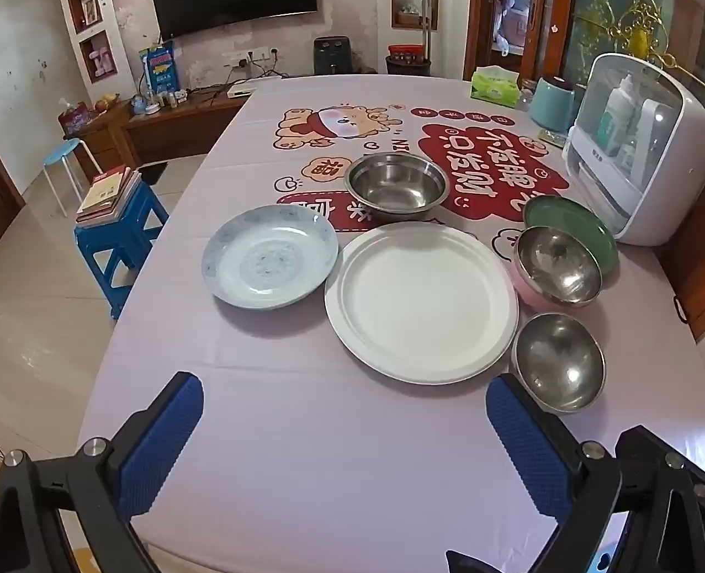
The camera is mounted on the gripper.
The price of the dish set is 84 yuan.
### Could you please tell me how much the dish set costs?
The dish set costs 84 yuan.

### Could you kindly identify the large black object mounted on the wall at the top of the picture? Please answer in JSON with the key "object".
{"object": "television"}

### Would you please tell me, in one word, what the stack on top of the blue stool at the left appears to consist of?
Books

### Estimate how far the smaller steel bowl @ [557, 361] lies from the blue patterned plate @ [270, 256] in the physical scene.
37.4 centimeters.

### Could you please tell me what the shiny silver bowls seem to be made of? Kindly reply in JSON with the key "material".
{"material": "metal"}

